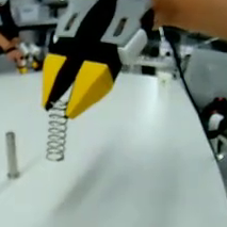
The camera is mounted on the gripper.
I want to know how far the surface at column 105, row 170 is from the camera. 29.9 cm
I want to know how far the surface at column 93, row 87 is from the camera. 17.0 cm
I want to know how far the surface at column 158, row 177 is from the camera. 29.6 cm
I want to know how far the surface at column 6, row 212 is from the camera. 18.6 cm
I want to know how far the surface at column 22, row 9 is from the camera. 245.1 cm
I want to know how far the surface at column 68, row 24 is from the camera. 20.0 cm
